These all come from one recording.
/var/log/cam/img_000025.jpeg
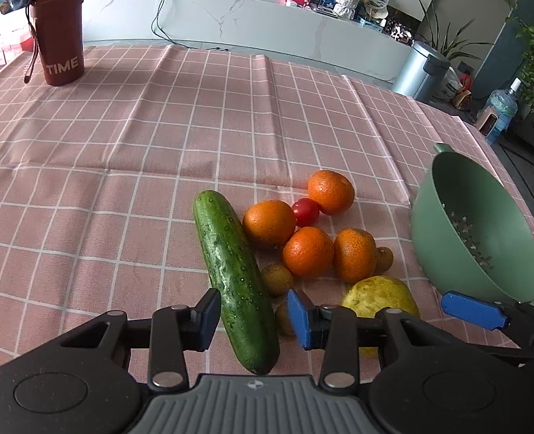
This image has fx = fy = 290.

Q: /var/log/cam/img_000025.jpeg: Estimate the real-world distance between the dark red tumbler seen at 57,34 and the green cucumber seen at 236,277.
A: 41.3 cm
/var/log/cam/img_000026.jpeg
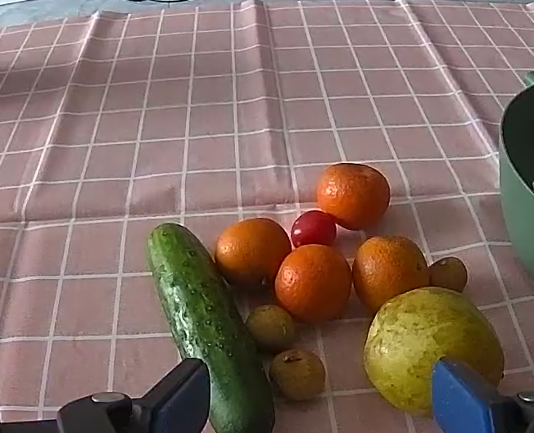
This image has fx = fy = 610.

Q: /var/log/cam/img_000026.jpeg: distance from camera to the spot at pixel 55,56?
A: 58.3 cm
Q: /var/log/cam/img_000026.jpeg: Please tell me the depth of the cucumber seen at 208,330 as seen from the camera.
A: 29.6 cm
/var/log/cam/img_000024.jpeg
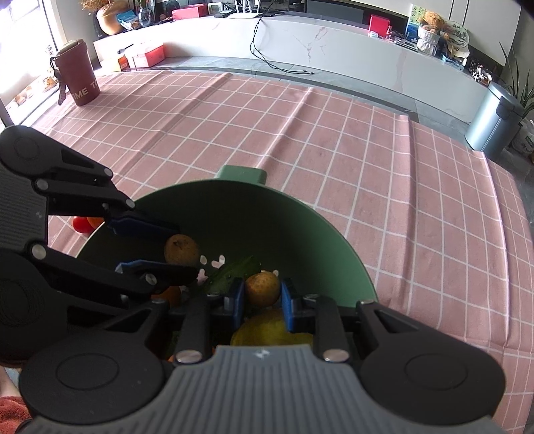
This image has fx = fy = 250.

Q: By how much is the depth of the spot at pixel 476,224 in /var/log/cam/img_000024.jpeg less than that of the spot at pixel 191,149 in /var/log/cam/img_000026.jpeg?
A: 22.7 cm
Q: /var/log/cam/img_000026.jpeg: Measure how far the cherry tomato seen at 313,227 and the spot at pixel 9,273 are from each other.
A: 19.8 cm
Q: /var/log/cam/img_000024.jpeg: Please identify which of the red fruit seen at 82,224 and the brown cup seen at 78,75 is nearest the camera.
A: the red fruit
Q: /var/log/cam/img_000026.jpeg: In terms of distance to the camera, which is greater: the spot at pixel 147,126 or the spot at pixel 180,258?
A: the spot at pixel 147,126
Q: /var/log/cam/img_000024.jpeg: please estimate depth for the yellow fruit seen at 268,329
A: 13.6 cm
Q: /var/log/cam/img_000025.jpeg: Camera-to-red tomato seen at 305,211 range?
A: 26.4 cm
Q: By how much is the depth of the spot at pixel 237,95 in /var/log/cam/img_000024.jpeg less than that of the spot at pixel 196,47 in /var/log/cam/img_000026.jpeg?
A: 20.5 cm
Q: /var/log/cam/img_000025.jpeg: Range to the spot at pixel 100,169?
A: 26.1 cm
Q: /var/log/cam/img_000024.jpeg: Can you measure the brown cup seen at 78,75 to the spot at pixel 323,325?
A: 63.4 cm
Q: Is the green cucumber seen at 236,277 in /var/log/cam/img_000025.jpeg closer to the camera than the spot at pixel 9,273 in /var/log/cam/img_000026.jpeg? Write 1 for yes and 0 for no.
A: 1
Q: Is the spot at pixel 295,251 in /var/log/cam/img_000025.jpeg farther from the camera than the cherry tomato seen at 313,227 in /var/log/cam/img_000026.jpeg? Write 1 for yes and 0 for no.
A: 0
